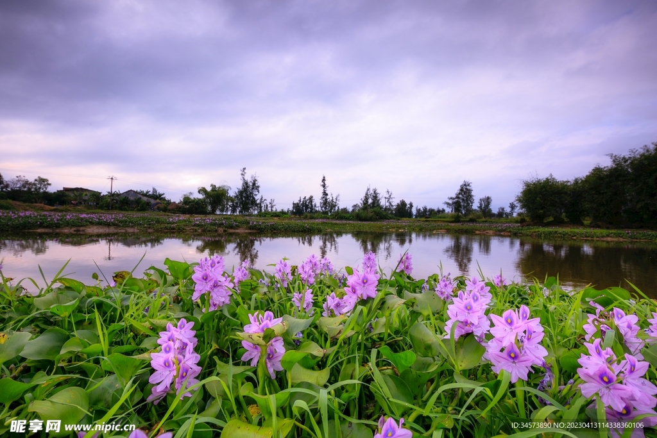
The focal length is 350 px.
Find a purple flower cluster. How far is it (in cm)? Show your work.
Position in the image: (174, 361)
Edge pixels: (156, 404), (185, 320)
Size in pixels = √((185 - 156)² + (404 - 320)²) = 89 px
Real size ≈ 15.5 cm
Depth = focal length · real size / size in pixels = 350 · 15.5 / 89 = 61.0 cm
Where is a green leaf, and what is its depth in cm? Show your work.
Position in the image: (45, 345)
Edge pixels: (23, 356), (67, 333)
Size in pixels = √((67 - 23)² + (356 - 333)²) = 50 px
Real size ≈ 9.4 cm
Depth = focal length · real size / size in pixels = 350 · 9.4 / 50 = 65.8 cm
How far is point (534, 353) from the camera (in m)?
0.608
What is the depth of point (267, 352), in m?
0.631
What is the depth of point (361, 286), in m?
0.705
